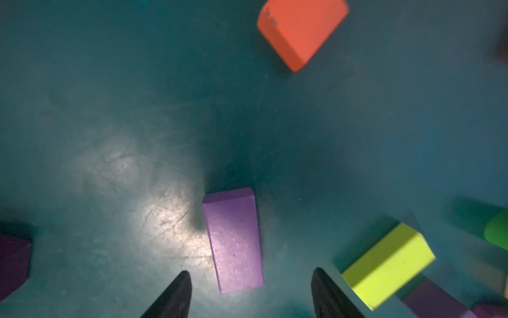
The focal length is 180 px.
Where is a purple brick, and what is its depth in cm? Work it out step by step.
Pixel: (228, 207)
Opposite edges: (227, 191), (244, 289)
Size in pixels = sqrt((244 - 227)^2 + (289 - 191)^2) = 99 px
Real size: about 5.9 cm
Depth = focal length * real size / size in pixels = 180 * 5.9 / 99 = 10.7 cm
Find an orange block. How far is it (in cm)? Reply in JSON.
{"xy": [297, 24], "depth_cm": 7.9}
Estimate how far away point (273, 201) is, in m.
0.12
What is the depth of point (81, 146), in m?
0.10
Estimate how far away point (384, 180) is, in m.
0.12
